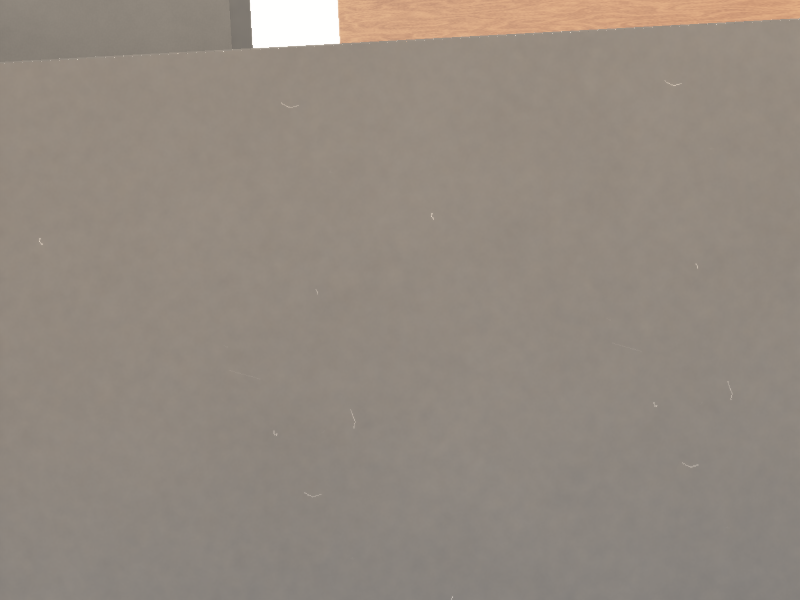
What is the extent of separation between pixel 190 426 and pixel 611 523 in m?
0.12

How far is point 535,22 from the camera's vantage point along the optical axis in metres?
5.48

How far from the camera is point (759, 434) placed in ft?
2.43

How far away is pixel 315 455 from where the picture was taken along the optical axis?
72.4 cm

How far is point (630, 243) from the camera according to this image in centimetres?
73.2

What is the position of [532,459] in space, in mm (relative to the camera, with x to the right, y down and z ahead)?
(35, 42, 733)

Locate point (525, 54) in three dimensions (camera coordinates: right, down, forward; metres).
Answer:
(0.033, -0.064, 0.723)

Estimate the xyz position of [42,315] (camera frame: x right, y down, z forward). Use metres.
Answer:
(-0.092, 0.004, 0.710)

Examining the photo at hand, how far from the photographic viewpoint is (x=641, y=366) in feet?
2.41

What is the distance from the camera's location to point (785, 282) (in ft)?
2.43

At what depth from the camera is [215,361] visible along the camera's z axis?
2.355 feet

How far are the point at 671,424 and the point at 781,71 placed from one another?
9.8cm

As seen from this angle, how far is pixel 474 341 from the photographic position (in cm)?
72.8

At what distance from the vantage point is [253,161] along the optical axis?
2.345ft

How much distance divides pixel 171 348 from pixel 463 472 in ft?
0.28

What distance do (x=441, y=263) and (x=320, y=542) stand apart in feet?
0.26

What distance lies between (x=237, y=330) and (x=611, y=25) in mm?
4595

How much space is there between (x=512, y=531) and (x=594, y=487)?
0.98 inches
